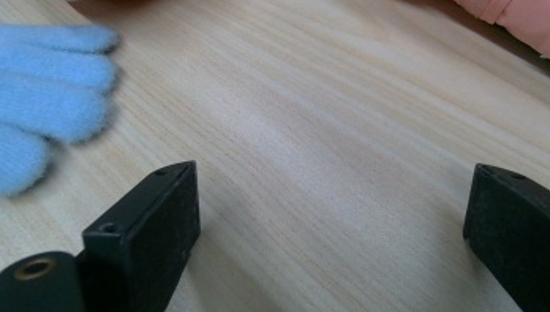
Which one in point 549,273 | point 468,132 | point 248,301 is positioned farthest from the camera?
point 468,132

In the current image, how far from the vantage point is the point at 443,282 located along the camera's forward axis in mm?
93

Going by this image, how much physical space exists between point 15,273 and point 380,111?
0.108 m

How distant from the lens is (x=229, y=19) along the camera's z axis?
149mm

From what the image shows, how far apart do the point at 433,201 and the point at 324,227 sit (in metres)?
0.036

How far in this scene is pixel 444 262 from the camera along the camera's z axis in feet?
0.314

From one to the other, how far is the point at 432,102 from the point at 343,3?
0.203 feet

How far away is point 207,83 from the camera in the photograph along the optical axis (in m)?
0.133

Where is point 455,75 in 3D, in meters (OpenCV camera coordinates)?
(0.070, -0.031, 0.129)

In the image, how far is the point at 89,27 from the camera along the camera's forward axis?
0.144m

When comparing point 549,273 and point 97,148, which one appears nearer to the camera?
point 549,273

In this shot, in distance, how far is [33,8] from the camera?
6.30 inches

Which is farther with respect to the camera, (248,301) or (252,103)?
(252,103)

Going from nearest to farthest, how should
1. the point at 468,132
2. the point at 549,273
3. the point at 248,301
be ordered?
the point at 549,273
the point at 248,301
the point at 468,132

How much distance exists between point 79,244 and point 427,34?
0.487 ft

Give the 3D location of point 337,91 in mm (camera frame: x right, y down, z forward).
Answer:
(24, -24, 128)

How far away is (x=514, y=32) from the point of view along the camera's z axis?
123mm

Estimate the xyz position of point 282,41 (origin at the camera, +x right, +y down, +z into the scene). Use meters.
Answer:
(0.003, -0.047, 0.141)

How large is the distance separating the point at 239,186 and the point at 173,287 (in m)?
0.042

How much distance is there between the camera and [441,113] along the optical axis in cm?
12.0

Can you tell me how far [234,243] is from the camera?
0.337ft

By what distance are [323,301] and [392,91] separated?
7.9 centimetres

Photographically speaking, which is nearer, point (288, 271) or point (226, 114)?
point (288, 271)
